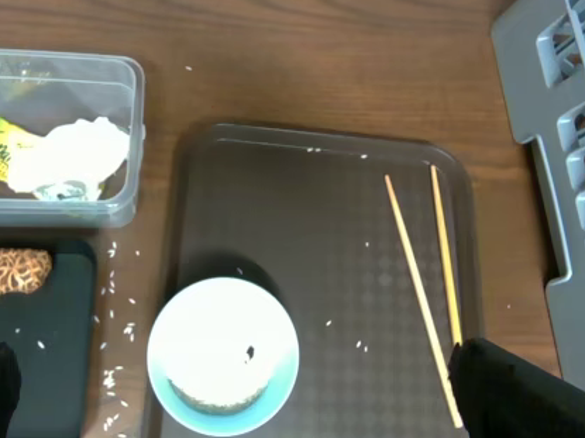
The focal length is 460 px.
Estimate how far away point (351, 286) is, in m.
0.434
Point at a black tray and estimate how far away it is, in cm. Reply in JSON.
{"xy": [282, 203], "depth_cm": 45.3}
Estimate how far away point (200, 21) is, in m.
0.511
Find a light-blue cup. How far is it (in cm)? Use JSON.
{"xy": [220, 426], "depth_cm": 35.8}
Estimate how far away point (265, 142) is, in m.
0.470
